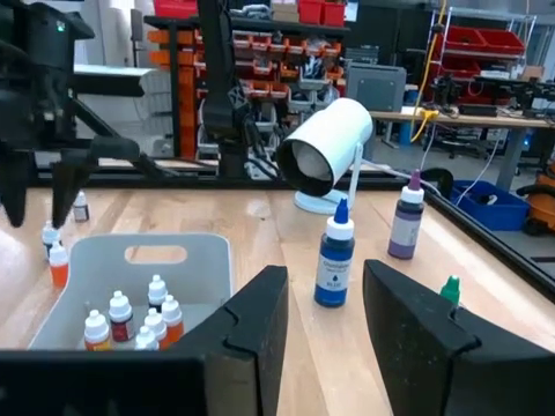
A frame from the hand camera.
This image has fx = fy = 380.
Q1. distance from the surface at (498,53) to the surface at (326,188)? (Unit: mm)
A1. They're about 3744 millimetres apart.

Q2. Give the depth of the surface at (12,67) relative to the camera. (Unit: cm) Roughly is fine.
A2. It's roughly 31 centimetres from the lens.

